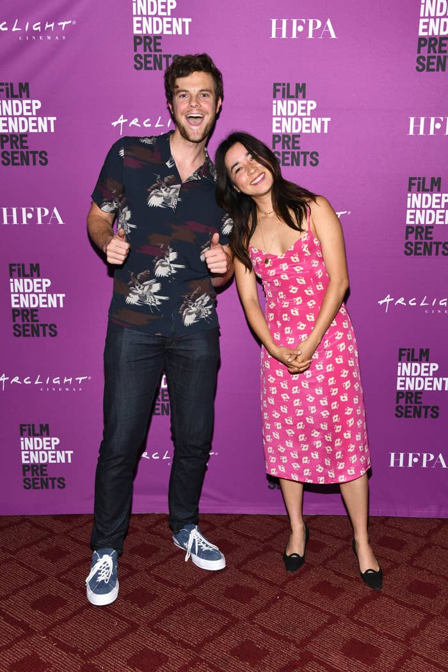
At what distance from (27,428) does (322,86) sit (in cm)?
207

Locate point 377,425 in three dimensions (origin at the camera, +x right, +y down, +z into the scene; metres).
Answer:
(0.73, 0.43, 3.02)

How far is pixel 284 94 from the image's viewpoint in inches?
107

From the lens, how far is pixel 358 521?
8.34 ft

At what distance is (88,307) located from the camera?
9.61 feet

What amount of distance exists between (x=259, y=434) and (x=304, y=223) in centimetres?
119

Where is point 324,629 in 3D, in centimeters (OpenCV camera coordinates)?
(36, 104, 225)

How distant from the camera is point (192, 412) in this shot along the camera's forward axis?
8.27 ft

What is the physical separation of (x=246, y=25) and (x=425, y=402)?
1865mm

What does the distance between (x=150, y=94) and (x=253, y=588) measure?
210cm

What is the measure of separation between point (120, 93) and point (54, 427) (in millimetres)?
1563

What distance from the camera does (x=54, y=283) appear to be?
2898 millimetres

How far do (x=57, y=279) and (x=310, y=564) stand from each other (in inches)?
66.0

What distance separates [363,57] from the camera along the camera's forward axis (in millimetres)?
2682

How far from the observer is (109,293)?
2.92 meters

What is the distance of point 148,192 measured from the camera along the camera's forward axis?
91.2 inches

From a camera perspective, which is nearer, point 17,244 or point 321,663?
point 321,663

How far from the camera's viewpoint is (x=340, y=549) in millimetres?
2781

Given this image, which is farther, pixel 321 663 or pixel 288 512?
pixel 288 512

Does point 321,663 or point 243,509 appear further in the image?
point 243,509

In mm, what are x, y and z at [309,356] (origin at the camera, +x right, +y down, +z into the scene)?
(319, 78, 2361)
